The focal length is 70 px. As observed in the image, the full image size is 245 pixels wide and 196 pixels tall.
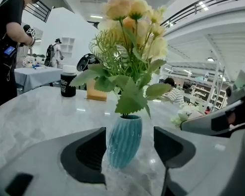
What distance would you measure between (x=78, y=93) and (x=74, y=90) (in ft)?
0.163

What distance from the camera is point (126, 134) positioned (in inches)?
3.70

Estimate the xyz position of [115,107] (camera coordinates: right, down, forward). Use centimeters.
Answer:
(-3.7, 4.8, 37.5)

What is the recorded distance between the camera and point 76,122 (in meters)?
0.227

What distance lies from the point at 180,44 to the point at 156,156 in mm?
3709

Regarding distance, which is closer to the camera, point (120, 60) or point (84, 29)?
point (120, 60)

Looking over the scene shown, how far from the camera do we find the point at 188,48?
6.812 feet

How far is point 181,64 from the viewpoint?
1.763 m

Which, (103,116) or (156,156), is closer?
(156,156)

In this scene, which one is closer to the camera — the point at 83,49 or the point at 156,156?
the point at 156,156

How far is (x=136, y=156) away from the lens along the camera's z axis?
162 millimetres

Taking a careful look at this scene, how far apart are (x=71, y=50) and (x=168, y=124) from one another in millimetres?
3796

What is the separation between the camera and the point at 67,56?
2507 millimetres

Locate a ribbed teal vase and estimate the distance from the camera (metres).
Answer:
(124,139), 0.095 metres

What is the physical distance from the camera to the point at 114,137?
10.2 cm

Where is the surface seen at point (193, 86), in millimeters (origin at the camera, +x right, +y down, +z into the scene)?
(1986, -288, 1536)

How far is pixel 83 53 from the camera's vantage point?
267.6cm

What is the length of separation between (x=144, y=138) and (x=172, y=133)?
184 millimetres
